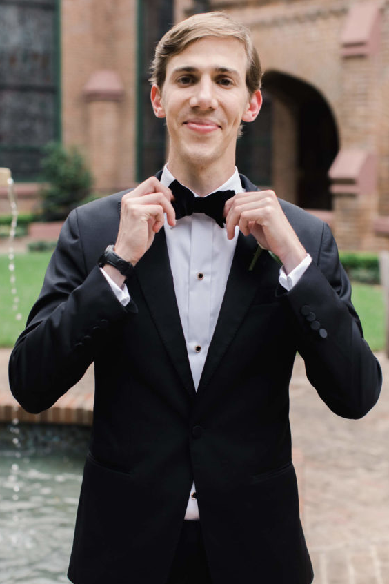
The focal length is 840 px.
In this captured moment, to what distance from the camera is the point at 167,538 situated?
72.9 inches

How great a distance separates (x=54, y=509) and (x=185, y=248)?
3.02m

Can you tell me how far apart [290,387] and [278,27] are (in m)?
10.7

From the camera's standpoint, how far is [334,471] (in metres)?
5.37

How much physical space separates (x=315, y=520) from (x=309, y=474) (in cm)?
73

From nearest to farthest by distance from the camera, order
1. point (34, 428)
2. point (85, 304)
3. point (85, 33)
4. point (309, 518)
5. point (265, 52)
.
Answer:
point (85, 304)
point (309, 518)
point (34, 428)
point (265, 52)
point (85, 33)

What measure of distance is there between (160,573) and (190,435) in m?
0.31

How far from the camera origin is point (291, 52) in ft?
52.2

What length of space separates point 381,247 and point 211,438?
13.4m

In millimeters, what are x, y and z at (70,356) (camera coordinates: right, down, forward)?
(-266, 139, 1791)

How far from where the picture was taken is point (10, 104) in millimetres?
21905

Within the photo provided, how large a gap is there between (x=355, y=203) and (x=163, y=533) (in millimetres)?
13218

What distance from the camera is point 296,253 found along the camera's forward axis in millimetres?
1832

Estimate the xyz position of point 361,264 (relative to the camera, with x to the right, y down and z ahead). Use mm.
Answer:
(2781, -455, 13989)

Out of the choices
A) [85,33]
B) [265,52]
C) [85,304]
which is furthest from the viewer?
[85,33]

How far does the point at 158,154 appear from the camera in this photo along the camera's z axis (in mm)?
22357

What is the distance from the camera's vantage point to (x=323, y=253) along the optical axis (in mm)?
2011

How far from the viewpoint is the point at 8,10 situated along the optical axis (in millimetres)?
21526

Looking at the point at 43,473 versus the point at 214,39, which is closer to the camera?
the point at 214,39

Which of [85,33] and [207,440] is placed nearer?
[207,440]

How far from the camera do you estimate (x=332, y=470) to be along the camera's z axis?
5.38 m

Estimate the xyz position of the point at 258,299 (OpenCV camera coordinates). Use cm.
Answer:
(15, 2, 192)
